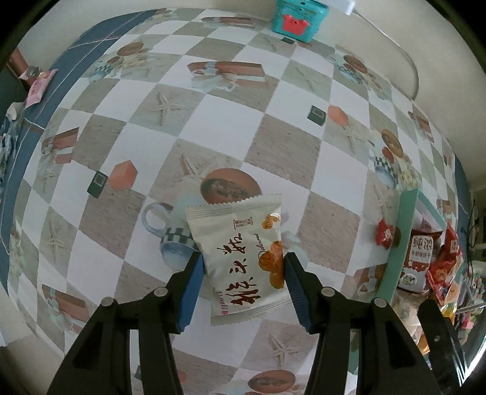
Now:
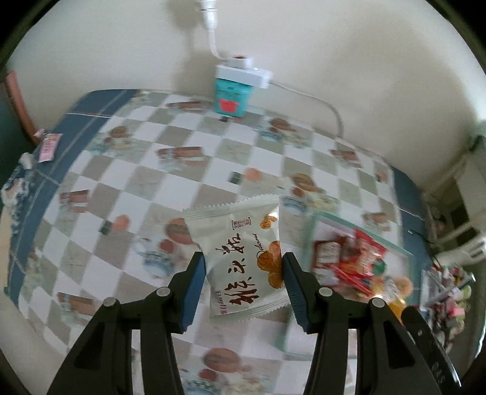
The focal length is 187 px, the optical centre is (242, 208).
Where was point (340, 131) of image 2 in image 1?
[415, 93]
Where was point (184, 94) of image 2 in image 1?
[226, 10]
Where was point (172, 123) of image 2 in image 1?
[211, 35]
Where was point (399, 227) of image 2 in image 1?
[456, 221]
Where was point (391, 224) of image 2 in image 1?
[452, 217]
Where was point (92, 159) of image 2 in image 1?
[89, 85]
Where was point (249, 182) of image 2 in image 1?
[336, 126]
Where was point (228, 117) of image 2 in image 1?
[291, 39]
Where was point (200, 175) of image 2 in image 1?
[264, 101]
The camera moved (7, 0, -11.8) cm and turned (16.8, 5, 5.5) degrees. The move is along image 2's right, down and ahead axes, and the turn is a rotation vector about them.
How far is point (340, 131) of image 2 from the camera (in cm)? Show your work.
Same point in image 1: (415, 93)
Lens distortion: too large to triangulate
Depth by eye ≈ 43.7 cm
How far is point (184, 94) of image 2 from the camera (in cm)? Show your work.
Same point in image 1: (226, 10)
Lens distortion: too large to triangulate
Depth by eye ≈ 42.7 cm
